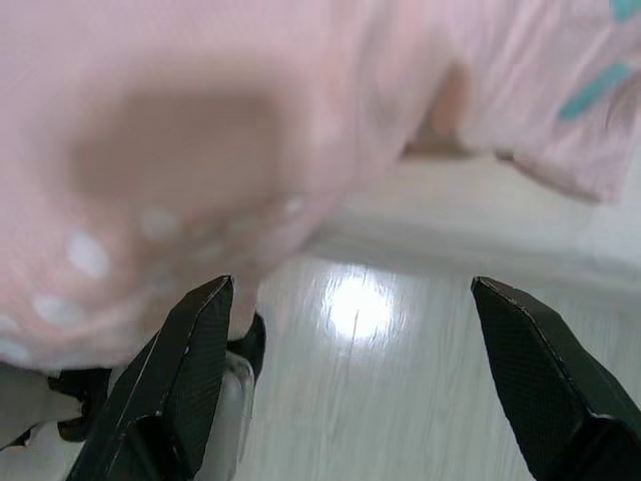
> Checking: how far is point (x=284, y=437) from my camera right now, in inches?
24 inches
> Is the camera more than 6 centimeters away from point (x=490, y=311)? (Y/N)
Y
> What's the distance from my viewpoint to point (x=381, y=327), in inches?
25 inches
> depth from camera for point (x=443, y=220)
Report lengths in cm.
26 centimeters
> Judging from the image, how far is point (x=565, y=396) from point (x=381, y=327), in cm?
58 centimeters
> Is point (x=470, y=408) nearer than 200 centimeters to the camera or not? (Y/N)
Y
